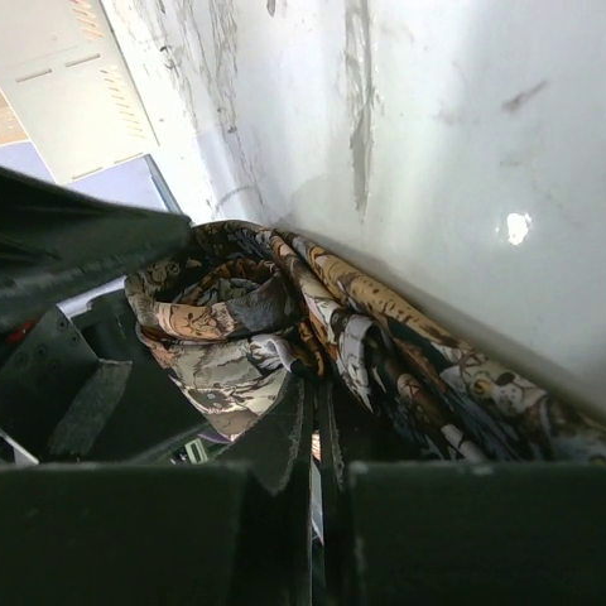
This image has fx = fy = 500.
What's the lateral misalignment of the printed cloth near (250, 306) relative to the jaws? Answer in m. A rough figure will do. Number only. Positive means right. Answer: -0.02
